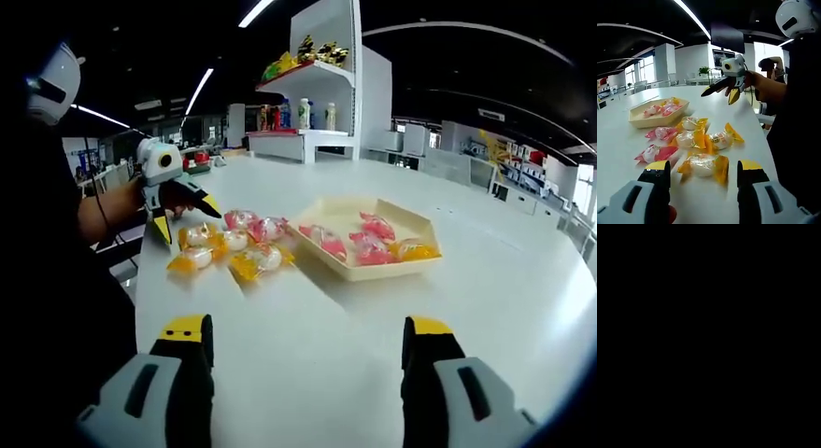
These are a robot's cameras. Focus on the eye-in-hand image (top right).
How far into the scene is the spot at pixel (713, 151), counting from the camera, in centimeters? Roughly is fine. It's about 14 centimeters away.
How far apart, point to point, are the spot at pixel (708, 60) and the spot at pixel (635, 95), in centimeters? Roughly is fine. Looks like 412 centimeters.
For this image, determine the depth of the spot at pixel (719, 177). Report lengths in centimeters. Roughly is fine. About 9 centimeters from the camera.
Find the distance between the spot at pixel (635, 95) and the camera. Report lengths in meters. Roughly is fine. The depth is 0.80 meters.
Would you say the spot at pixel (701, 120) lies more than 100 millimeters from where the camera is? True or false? true
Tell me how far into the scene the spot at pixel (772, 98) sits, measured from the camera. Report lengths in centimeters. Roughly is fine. It's about 34 centimeters away.
